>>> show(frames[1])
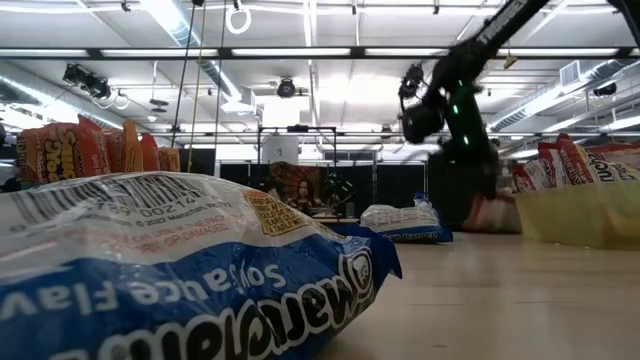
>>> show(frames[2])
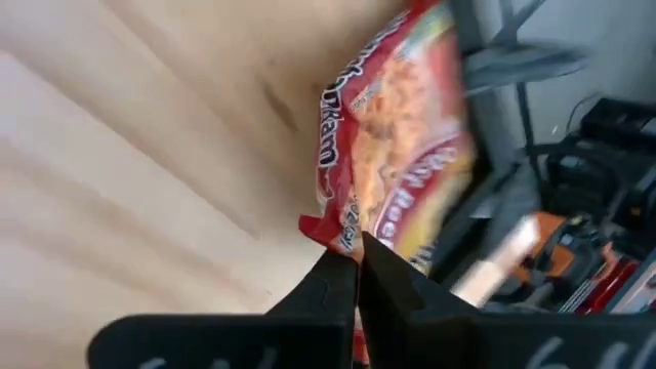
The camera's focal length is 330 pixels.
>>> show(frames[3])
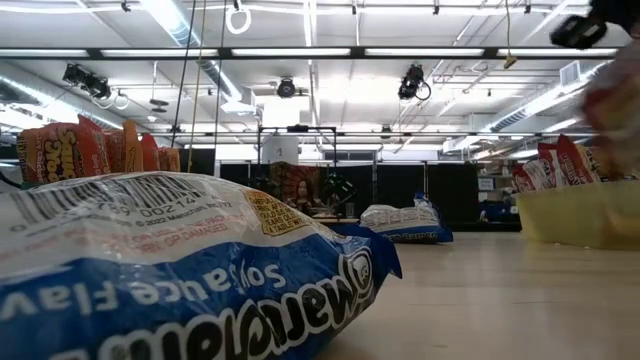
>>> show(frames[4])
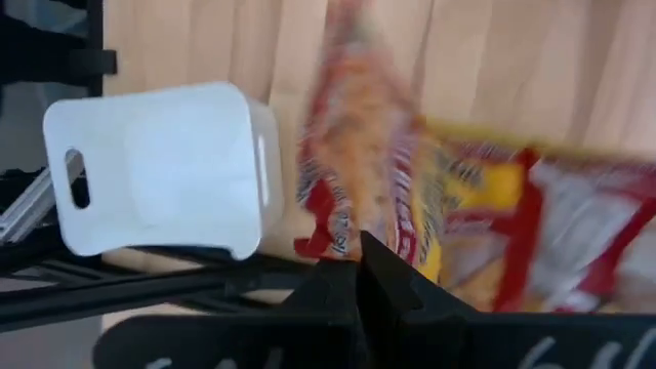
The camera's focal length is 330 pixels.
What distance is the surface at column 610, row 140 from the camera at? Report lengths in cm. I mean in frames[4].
It's about 26.7 centimeters away.
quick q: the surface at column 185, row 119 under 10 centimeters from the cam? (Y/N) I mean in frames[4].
N
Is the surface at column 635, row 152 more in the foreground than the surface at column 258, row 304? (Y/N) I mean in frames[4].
Y
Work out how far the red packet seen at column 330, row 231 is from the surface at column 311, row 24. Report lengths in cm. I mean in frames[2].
It comes to 9.3 centimeters.
